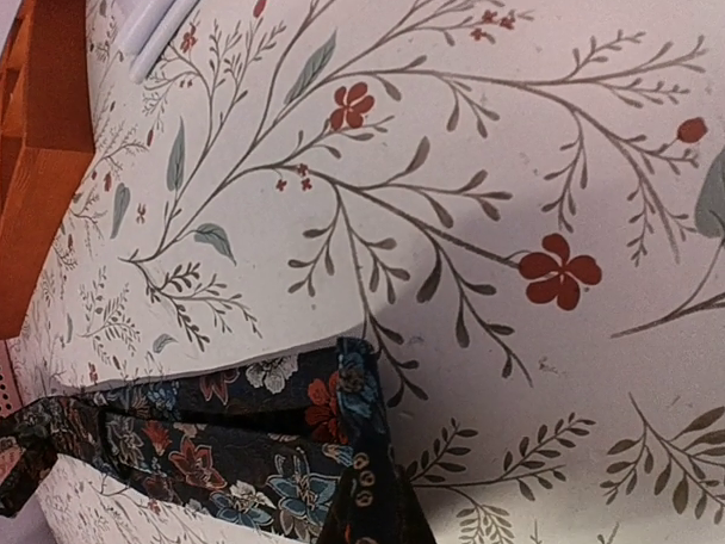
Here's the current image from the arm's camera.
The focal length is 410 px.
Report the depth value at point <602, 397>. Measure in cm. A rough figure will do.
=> About 8 cm.
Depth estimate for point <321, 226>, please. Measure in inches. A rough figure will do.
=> About 5 in.
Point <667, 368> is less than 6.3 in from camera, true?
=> Yes.
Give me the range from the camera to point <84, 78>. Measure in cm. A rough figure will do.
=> About 22 cm.
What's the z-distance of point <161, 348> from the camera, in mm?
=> About 176 mm.
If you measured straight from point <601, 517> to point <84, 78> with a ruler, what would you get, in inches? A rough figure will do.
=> About 14 in.
